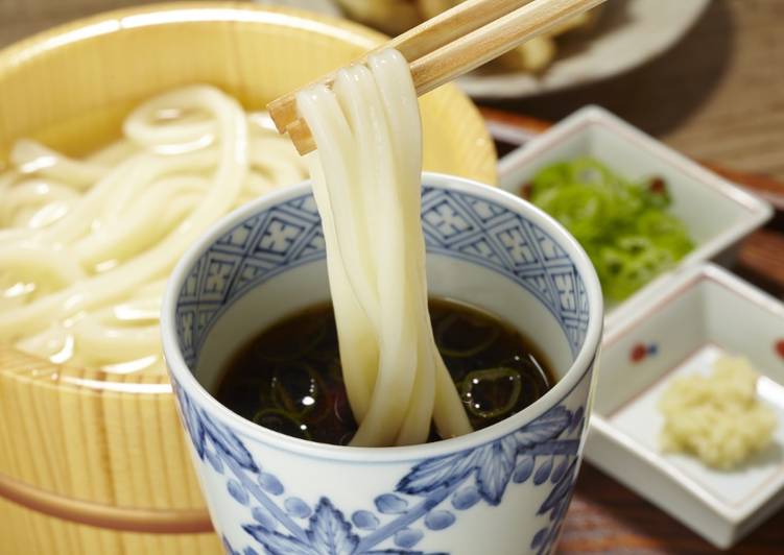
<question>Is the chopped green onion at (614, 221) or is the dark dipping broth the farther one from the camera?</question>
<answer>The chopped green onion, by depth.</answer>
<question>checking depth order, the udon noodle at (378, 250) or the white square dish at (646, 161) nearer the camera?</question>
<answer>The udon noodle is closest.</answer>
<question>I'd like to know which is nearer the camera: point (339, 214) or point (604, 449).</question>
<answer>The closer one is point (339, 214).</answer>
